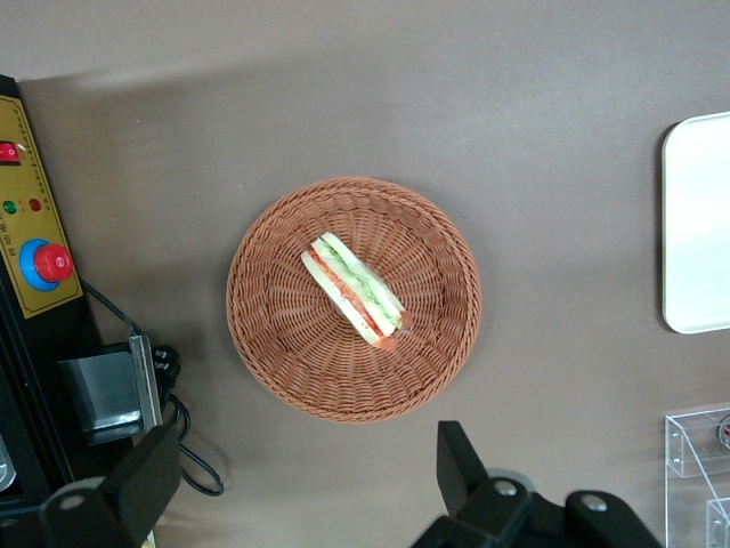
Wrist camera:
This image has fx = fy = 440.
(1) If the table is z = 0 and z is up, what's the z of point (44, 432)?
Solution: 5.5 in.
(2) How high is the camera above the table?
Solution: 21.3 in.
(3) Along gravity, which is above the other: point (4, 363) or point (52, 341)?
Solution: Point (4, 363).
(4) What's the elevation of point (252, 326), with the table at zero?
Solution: 1.4 in.
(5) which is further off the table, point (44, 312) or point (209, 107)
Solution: Point (44, 312).
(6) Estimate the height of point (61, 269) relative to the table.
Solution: 2.3 in.
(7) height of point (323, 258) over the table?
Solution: 2.0 in.
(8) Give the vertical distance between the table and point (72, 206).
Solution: 0.0 in.
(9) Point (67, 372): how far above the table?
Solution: 3.5 in.
